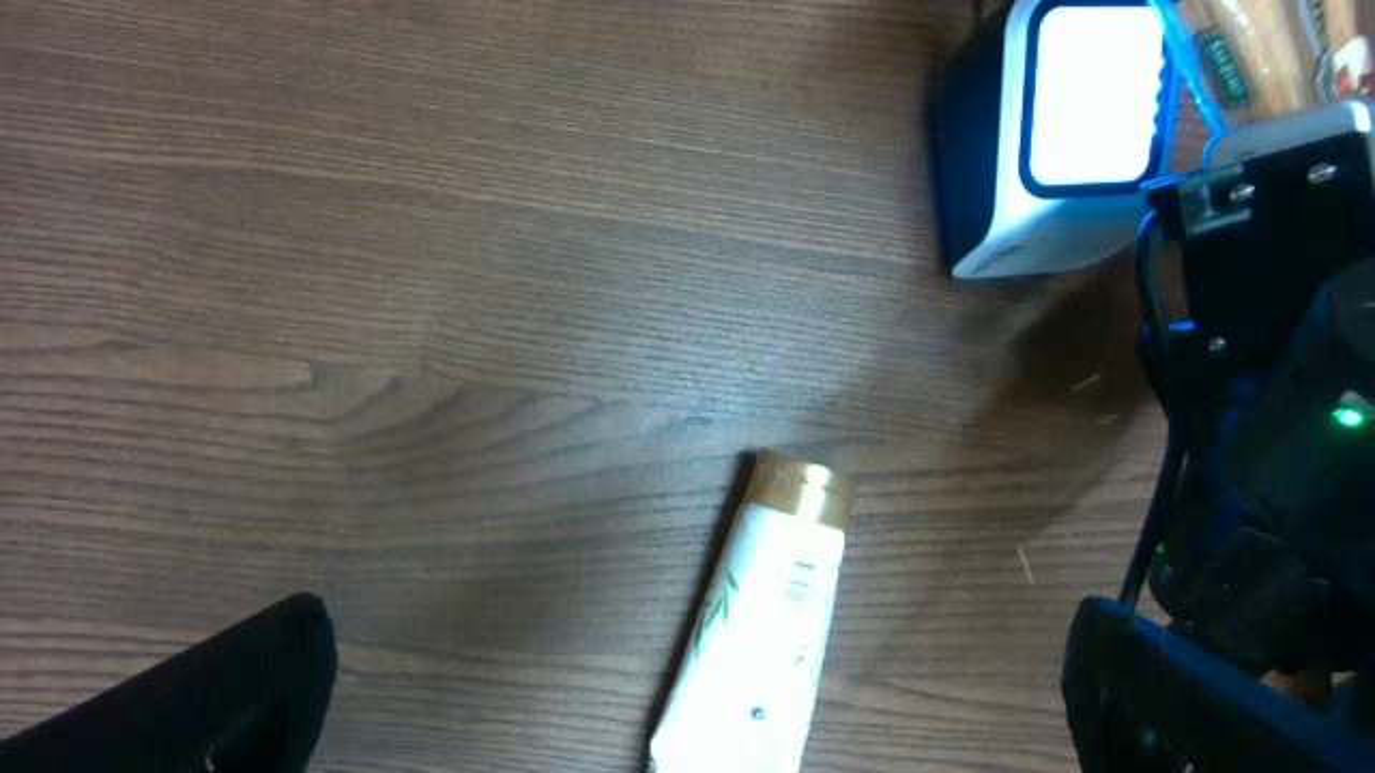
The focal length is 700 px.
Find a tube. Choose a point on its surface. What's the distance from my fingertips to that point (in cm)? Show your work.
Where the fingertips would meet: pixel (684, 636), depth ≈ 9.5 cm
Tube: pixel (733, 728), depth ≈ 29.9 cm
Ahead = object depth − fingertip depth = 29.9 − 9.5 = 20.4 cm
Right of the fingertips ≈ 1.9 cm
Down from the fingertips ≈ 11.3 cm
Distance = √(ahead² + right² + down²) = √(20.4² + 1.9² + 11.3²) = 23.4 cm
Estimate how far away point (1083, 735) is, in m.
0.084
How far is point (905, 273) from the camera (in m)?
0.371
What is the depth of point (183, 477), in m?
0.309
